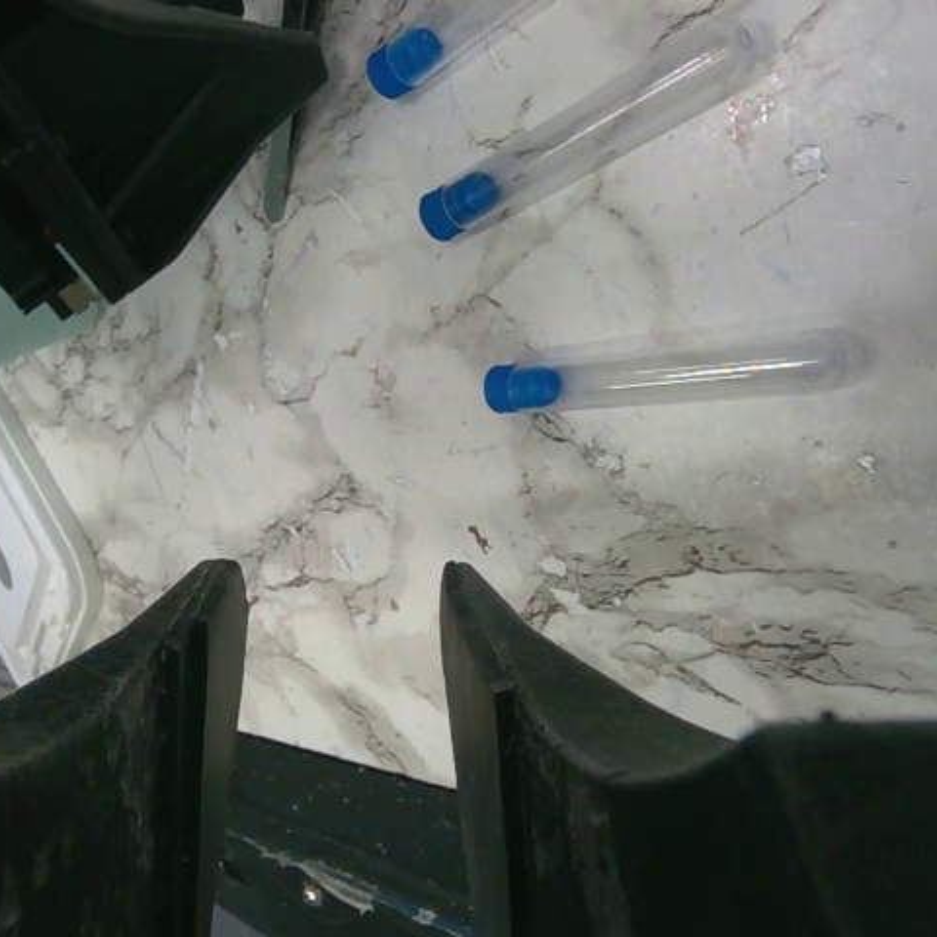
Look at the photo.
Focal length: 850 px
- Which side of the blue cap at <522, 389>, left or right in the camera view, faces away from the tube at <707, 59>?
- left
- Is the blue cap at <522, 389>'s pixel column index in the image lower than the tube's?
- yes
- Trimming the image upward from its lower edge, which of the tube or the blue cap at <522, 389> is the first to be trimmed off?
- the blue cap
